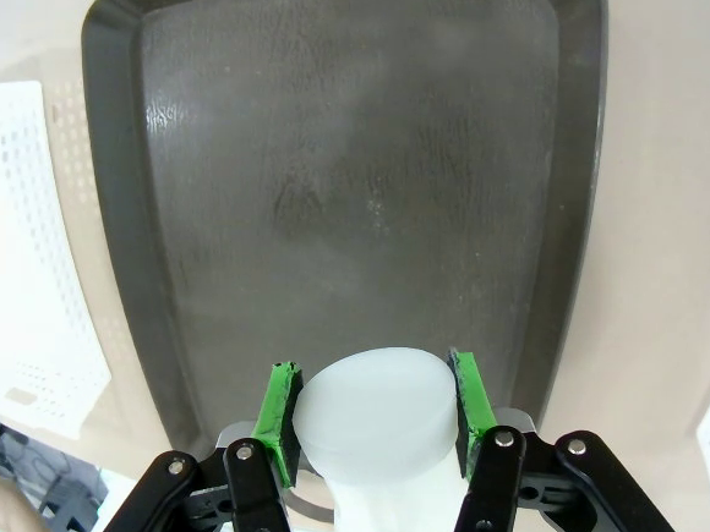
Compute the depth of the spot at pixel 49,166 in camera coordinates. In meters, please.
0.270 m
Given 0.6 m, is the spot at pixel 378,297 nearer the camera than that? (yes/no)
Yes
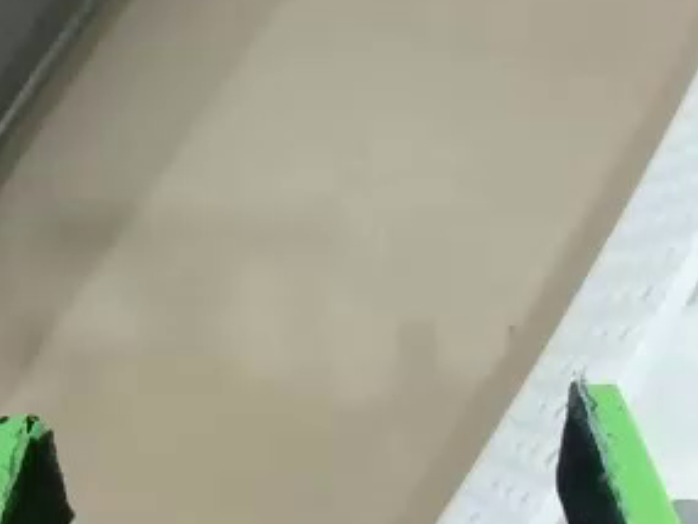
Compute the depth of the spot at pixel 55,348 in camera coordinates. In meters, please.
0.233 m
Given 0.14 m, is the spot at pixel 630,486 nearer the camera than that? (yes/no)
Yes
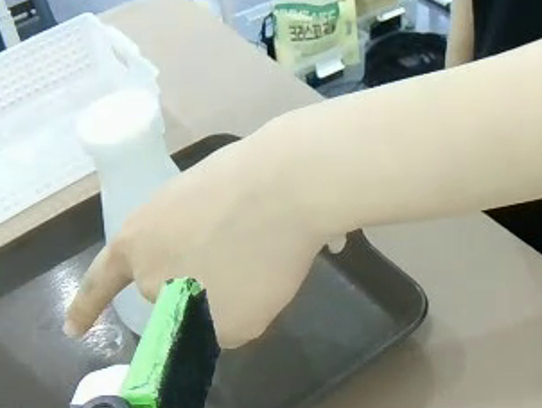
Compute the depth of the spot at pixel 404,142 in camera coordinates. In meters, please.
0.258 m
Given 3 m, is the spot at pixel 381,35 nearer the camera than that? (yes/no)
Yes
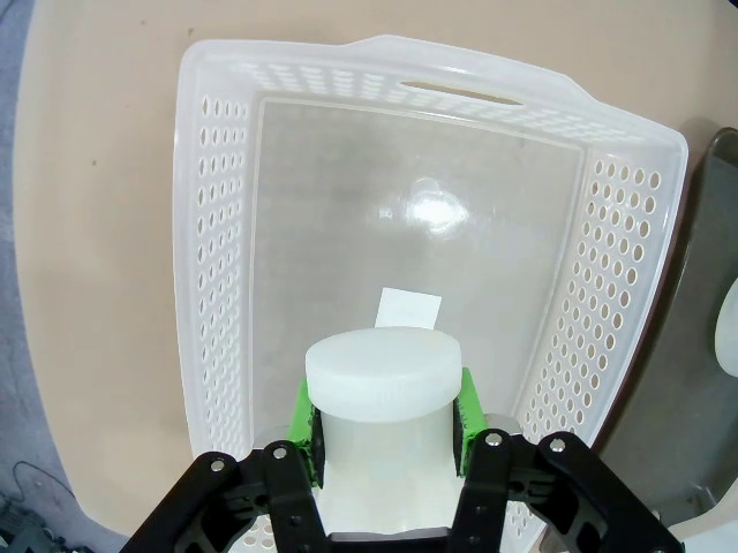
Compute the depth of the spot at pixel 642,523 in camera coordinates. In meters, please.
0.068 m
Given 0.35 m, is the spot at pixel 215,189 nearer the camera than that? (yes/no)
Yes
